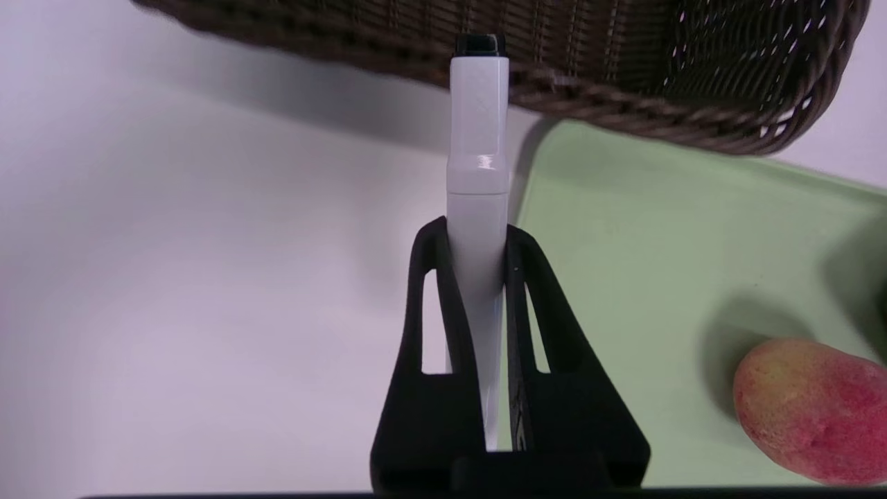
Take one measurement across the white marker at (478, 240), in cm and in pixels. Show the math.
Physical size ≈ 1.5 cm
Endpoints: (449, 240), (505, 241)
Size in the image = √((505 - 449)² + (241 - 240)²) = 56 px
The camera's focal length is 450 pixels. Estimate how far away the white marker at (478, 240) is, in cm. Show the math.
Depth = focal length × physical size / size in the image = 450 × 1.5 / 56 = 12.1 cm
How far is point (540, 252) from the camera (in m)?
0.12
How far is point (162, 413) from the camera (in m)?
0.27
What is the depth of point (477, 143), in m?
0.11
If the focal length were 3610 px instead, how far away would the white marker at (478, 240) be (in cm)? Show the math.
Depth = focal length × physical size / size in the image = 3610 × 1.5 / 56 = 96.7 cm
